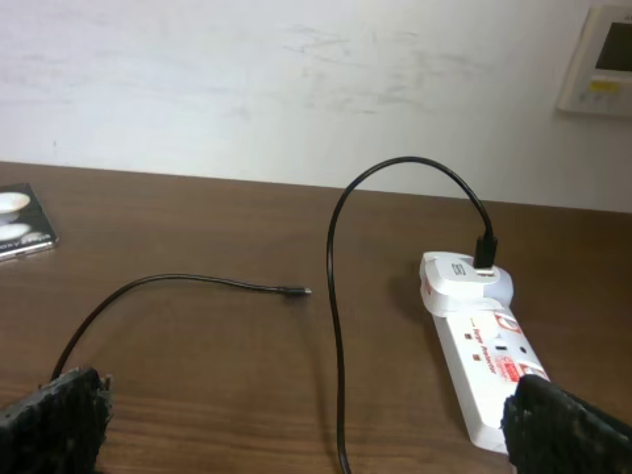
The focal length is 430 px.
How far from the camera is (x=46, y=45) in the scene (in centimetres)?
52.9

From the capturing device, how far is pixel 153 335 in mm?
339

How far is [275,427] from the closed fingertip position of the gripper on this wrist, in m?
0.206

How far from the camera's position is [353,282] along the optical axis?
1.400 feet

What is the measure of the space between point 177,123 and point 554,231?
0.527 meters

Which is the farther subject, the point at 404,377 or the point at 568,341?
the point at 568,341

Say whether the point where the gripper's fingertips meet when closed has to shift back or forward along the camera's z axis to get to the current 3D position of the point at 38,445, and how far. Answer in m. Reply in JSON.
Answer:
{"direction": "back", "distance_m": 0.022}

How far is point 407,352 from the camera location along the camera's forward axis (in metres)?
0.348

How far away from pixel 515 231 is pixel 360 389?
0.354m

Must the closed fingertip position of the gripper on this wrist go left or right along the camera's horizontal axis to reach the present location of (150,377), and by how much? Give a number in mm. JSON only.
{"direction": "left", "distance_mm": 117}

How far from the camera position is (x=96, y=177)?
0.586m

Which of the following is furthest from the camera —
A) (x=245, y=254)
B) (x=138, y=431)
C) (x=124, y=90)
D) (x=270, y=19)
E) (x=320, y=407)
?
(x=124, y=90)

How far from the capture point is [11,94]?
22.00 inches

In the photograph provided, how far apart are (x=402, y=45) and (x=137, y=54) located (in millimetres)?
333

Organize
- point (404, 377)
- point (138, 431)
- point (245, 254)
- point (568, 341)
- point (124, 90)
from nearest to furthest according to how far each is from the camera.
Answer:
point (138, 431) → point (404, 377) → point (568, 341) → point (245, 254) → point (124, 90)

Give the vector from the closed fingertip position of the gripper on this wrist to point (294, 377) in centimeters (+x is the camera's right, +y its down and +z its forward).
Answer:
(-1.5, 6.9, 22.1)

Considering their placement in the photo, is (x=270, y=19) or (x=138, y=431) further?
(x=270, y=19)

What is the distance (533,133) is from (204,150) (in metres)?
0.454

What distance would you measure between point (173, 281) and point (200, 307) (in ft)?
0.160

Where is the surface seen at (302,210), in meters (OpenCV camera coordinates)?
(-0.018, -0.035, 0.554)

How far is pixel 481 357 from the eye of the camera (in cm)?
30.9

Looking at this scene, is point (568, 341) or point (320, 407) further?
point (568, 341)

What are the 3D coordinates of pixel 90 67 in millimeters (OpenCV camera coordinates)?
(-291, -218, 542)

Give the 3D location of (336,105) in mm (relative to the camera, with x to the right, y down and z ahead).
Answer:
(27, -174, 566)

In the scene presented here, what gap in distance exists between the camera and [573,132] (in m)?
0.582

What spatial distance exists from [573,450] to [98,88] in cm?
62.9

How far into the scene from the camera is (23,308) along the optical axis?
0.351 m
